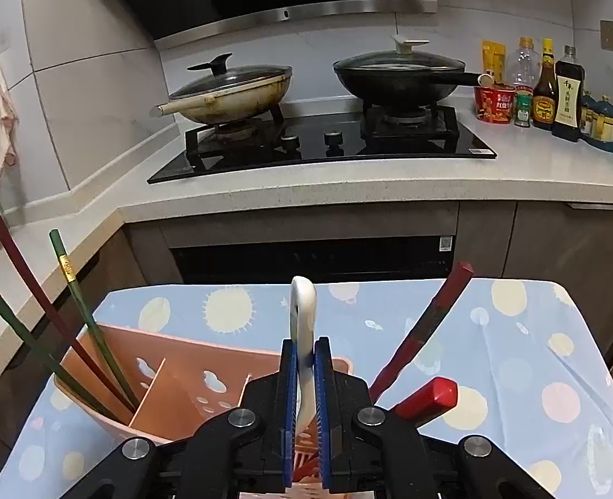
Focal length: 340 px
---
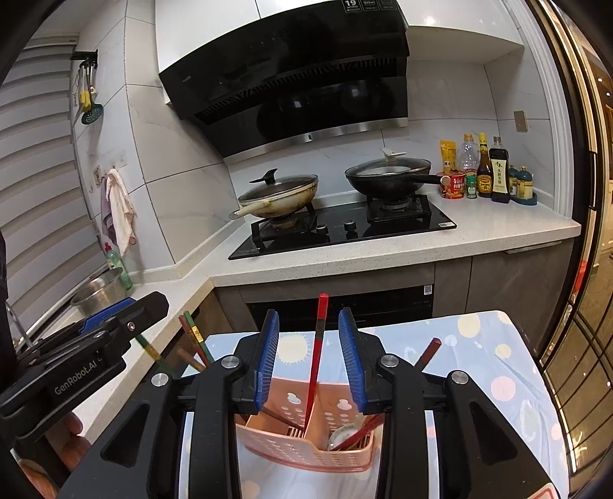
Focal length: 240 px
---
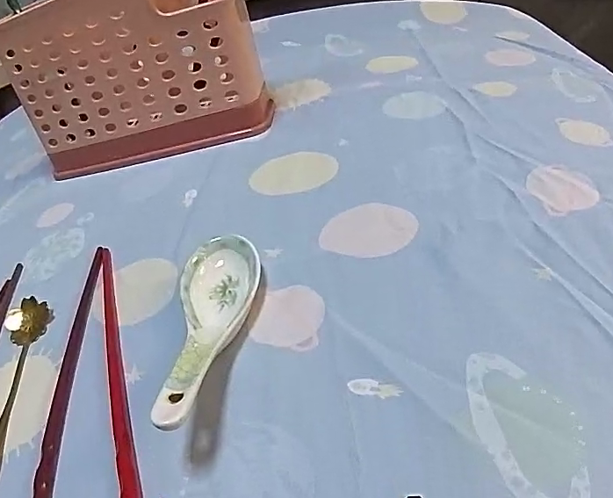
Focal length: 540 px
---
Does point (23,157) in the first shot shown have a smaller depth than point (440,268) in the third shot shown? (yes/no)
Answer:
No.
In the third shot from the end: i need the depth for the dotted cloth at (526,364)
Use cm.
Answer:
~28.9 centimeters.
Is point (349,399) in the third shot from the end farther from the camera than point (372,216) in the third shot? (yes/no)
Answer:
No.
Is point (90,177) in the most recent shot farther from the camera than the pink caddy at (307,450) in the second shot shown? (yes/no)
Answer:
Yes.
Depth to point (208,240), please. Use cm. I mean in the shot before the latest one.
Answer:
~93.1 centimeters.
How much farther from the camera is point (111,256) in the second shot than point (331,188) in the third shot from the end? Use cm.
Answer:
17.2 centimeters.
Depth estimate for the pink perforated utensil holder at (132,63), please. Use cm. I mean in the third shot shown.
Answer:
~35.6 centimeters.
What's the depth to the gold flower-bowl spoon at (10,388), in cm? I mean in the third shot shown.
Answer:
~23.3 centimeters.
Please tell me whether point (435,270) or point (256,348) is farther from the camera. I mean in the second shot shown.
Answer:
Point (435,270).
